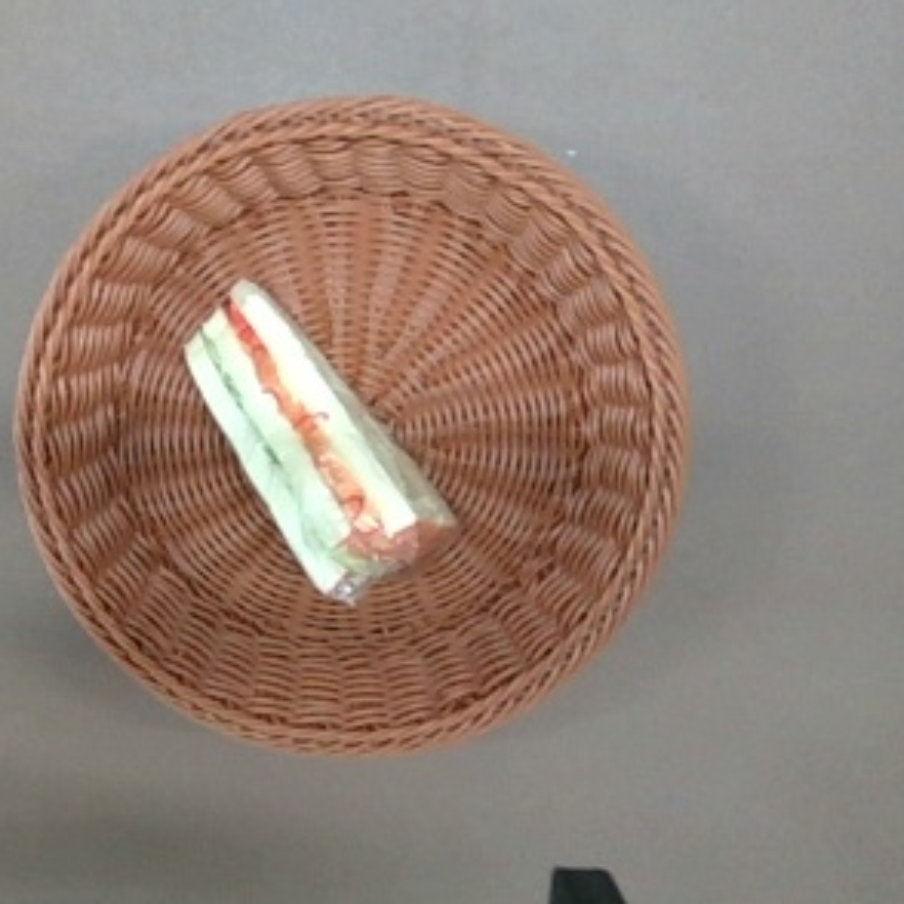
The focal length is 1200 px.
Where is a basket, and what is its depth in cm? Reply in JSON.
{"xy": [468, 287], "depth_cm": 54.3}
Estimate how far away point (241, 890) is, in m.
0.639
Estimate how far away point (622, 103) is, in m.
0.537
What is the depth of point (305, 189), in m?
0.533
